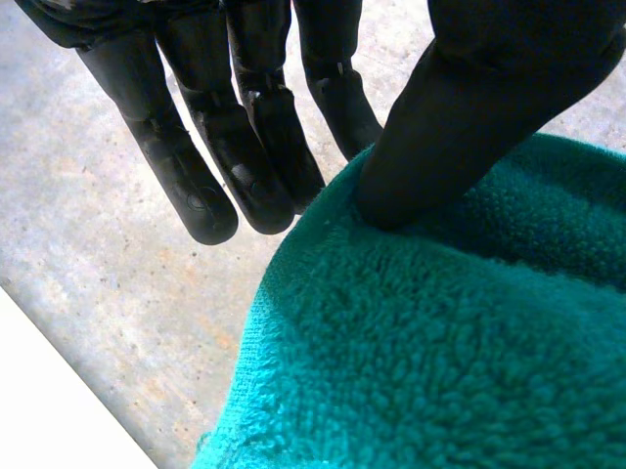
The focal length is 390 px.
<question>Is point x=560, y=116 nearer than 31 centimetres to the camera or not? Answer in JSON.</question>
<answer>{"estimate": false}</answer>
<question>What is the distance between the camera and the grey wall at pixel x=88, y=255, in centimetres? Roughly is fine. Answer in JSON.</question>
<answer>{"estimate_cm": 74}</answer>
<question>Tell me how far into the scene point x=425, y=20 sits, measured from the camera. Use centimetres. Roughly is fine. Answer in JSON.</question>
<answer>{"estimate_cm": 78}</answer>
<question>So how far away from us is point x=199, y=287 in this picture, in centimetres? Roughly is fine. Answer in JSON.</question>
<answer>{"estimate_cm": 70}</answer>
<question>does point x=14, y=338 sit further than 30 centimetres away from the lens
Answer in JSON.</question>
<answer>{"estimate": true}</answer>
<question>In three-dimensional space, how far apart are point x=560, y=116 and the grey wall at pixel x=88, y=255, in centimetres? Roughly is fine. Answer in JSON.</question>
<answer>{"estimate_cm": 92}</answer>
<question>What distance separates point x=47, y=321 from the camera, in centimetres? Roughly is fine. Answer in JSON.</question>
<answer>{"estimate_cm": 72}</answer>
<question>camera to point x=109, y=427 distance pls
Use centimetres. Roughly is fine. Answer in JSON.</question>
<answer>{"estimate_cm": 65}</answer>
